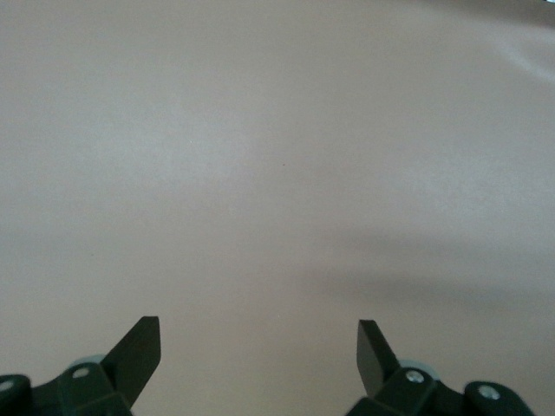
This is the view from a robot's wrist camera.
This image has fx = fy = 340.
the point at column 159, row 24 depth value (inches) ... 22.7
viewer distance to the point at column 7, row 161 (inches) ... 23.3
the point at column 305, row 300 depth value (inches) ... 23.8
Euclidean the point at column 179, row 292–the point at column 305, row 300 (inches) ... 9.0
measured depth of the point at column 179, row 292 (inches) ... 23.8
